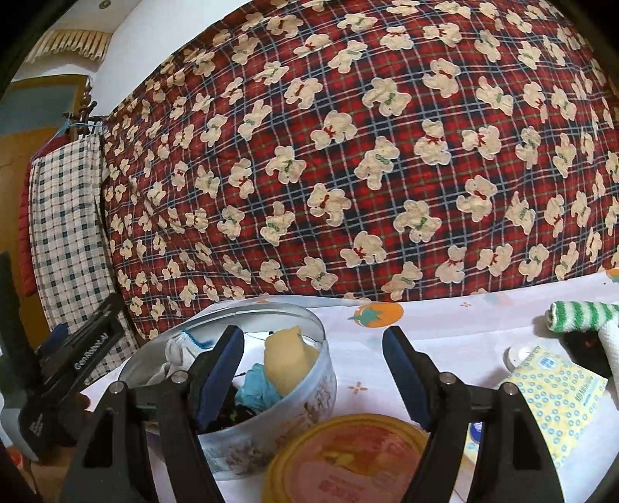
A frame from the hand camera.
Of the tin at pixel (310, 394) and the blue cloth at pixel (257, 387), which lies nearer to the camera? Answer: The tin is closer.
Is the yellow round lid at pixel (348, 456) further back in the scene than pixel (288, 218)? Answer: no
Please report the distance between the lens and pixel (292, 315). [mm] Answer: Its depth is about 331 mm.
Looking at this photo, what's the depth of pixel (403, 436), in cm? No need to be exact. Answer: The depth is 11 cm.
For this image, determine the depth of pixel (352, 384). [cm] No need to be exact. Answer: Approximately 24 cm.
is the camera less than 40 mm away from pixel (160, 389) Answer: no
